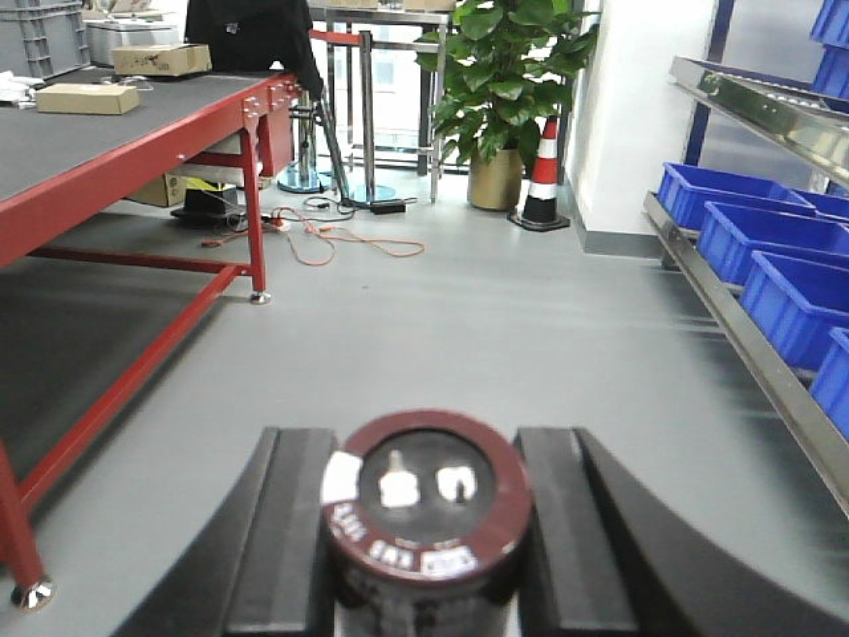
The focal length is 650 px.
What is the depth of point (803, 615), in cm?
7.0
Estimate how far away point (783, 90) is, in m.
2.05
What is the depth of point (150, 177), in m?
1.54
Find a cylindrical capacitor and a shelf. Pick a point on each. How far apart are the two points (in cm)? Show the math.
Cylindrical capacitor: pixel (425, 498), depth ~ 9.1 cm
Shelf: pixel (763, 365), depth ~ 159.5 cm
Gap across the image ~ 82.8 cm
Depth gap = 159.5 - 9.1 = 150.4 cm
Straight-line distance = sqrt(gap across the image**2 + depth gap**2) = sqrt(82.8**2 + 150.4**2) = 171.7 cm
